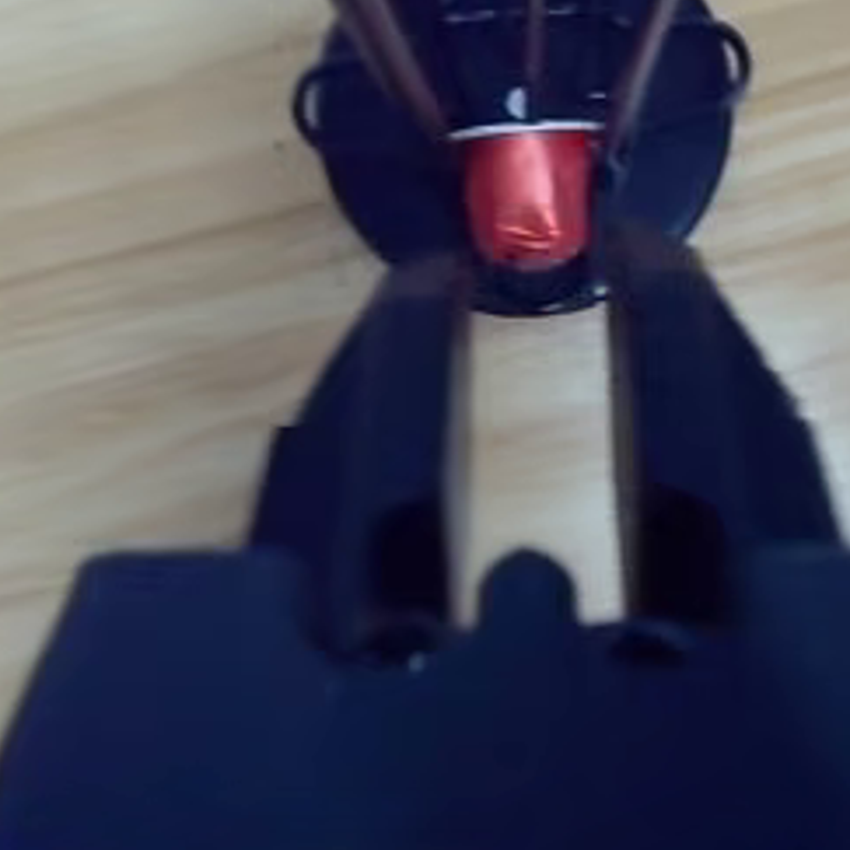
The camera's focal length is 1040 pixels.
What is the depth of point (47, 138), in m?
0.282
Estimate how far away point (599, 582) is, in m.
0.276
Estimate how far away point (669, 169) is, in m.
0.273
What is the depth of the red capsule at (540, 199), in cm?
22.8
